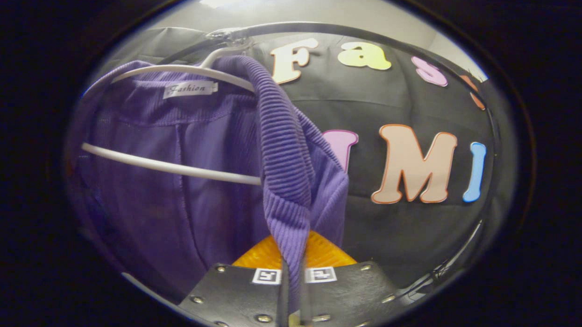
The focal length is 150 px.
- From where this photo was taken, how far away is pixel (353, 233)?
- Approx. 48.5 cm
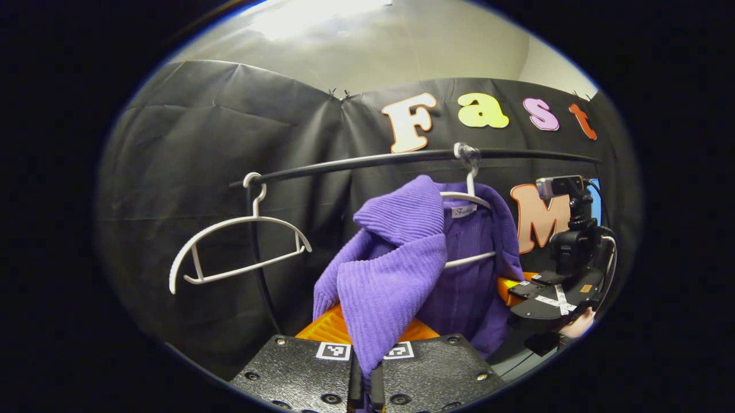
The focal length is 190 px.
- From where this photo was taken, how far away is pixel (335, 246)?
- Approx. 75.5 cm
